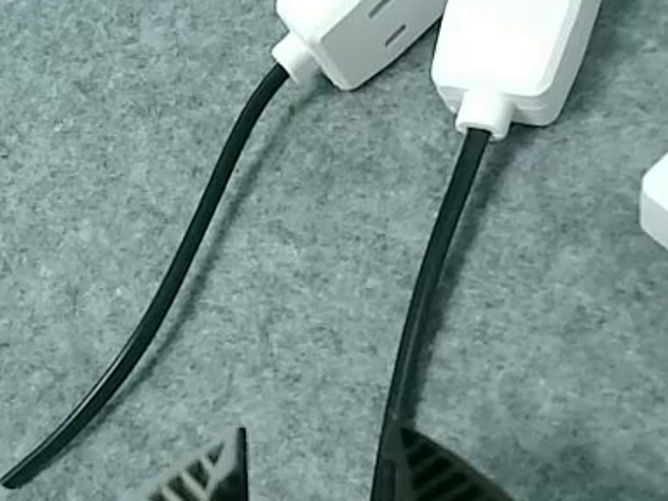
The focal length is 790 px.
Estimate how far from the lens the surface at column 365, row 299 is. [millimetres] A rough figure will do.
About 184 mm
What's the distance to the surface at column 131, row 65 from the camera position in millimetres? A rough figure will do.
About 245 mm
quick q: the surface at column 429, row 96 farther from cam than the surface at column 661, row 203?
Yes
